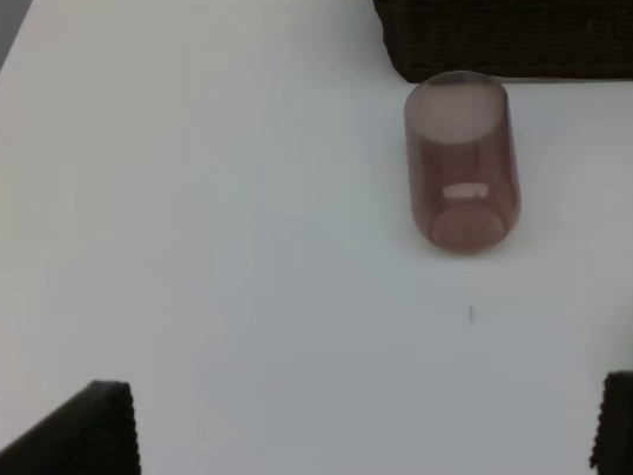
In this photo, of the surface at (44, 125) and the surface at (408, 147), the more distant one is the surface at (44, 125).
In this photo, of the surface at (418, 221) and the surface at (619, 140), the more distant one is the surface at (619, 140).
Looking through the camera, the surface at (435, 259) is about 42.1 cm away.
By my estimate, the surface at (424, 17) is 44.5 cm from the camera.
The Euclidean distance from the surface at (435, 259) to the surface at (211, 222) measures 14.0 cm.
From the surface at (418, 221) to the surface at (619, 140) it is 16.7 cm.
